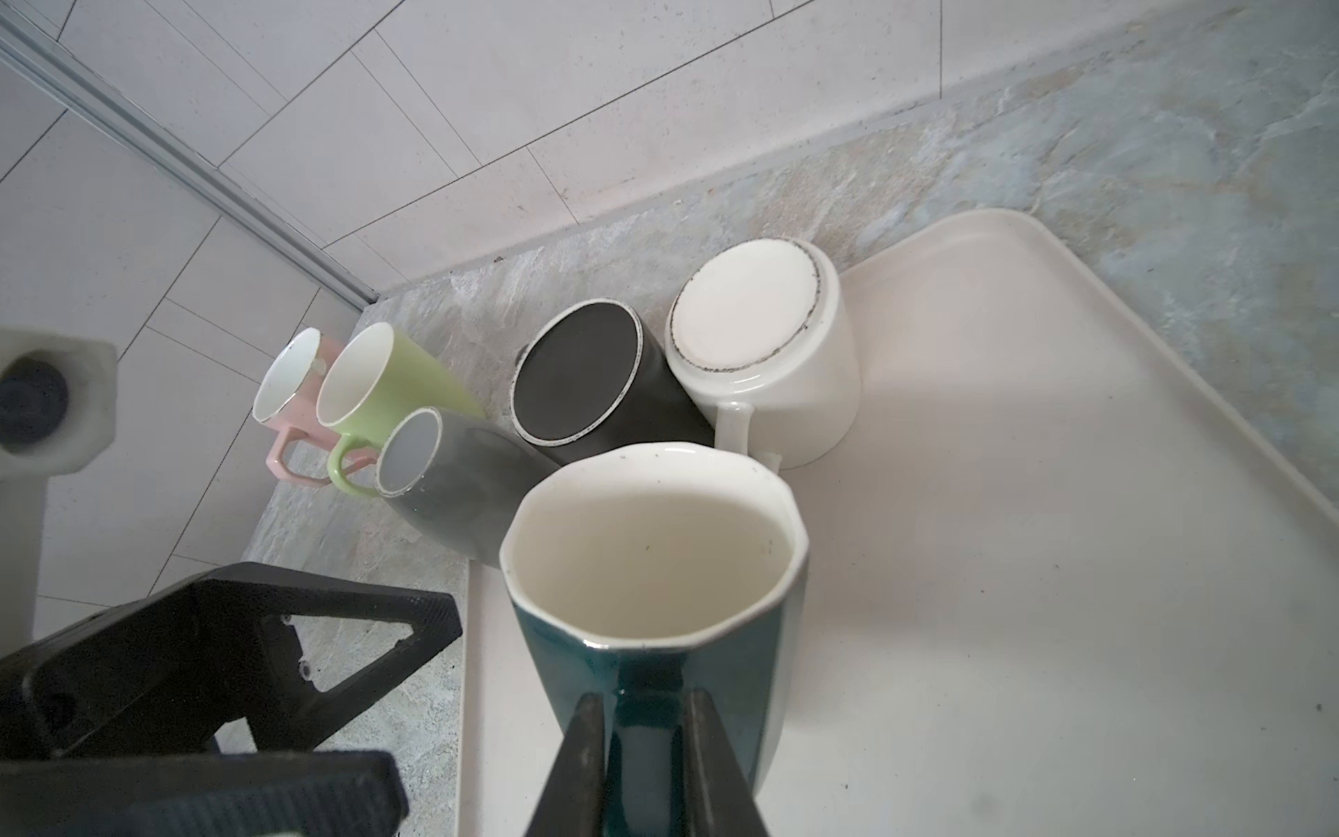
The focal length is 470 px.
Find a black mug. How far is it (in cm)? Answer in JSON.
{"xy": [597, 393], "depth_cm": 21.3}
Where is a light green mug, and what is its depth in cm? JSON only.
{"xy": [383, 379], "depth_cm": 31.9}
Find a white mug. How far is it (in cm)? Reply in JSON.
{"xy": [760, 341], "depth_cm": 19.9}
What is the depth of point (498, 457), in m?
0.27
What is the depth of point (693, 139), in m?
0.41
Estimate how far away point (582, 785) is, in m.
0.06
